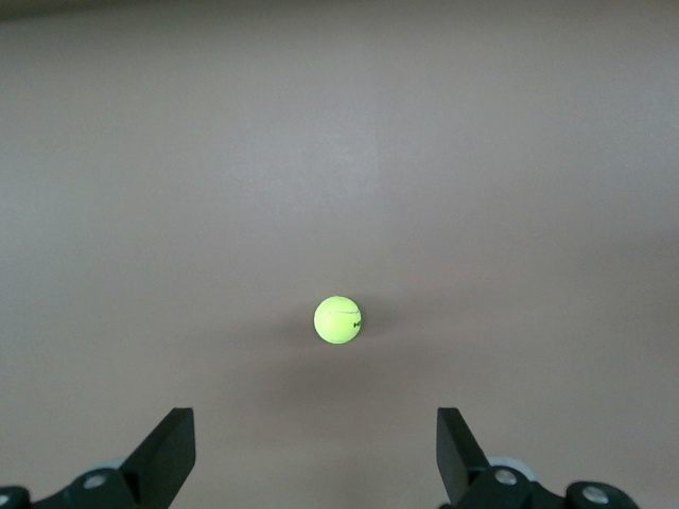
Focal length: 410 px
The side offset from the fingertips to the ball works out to 3 mm right.
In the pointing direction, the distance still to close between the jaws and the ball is 388 mm.
